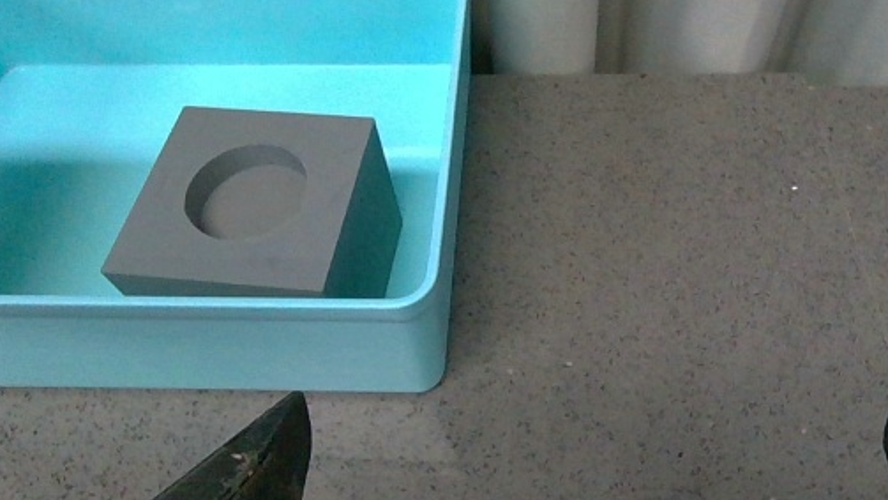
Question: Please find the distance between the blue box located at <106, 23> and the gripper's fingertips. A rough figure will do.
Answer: 447 mm.

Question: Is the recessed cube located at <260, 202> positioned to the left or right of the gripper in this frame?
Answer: Left.

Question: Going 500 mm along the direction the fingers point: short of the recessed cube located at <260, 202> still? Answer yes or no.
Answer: No.

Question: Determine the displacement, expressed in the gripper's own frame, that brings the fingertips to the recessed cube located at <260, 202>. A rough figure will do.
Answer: Left: 122 mm, then down: 61 mm, then forward: 195 mm.

